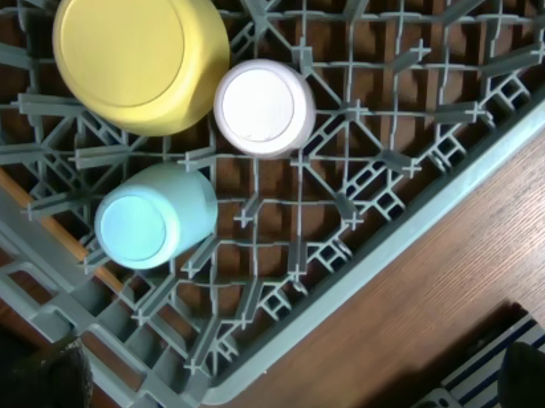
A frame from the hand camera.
[request] I need to know: is the surface at 207,168 over 0.2 metres from the camera? Reply YES or NO.
[reply] YES
[request] Tell me the distance from the viewpoint to the surface at 223,8. Use a full sentence.
[reply] The range from the camera to the surface at 223,8 is 0.347 metres.
[request] Kindly provide the distance between the surface at 195,358 and the surface at 3,200. Use a full sentence.
[reply] The surface at 195,358 and the surface at 3,200 are 0.210 metres apart.
[request] How far does the surface at 427,258 lie from the point of view of this shot? Use a full sentence.
[reply] Measured from the camera, the surface at 427,258 is 0.384 metres away.
[request] Distance of the surface at 374,21 from the lens? Use a full sentence.
[reply] In camera coordinates, the surface at 374,21 has a depth of 0.344 metres.
[request] Estimate the distance from the camera to the surface at 195,358. Use a full sentence.
[reply] The distance between the camera and the surface at 195,358 comes out to 0.387 metres.
[request] Find the depth of the surface at 487,256. Use a full sentence.
[reply] Measured from the camera, the surface at 487,256 is 0.380 metres away.
[request] What's the distance from my viewpoint to the surface at 3,200? Use a full sentence.
[reply] Looking through the camera, the surface at 3,200 is about 0.365 metres away.
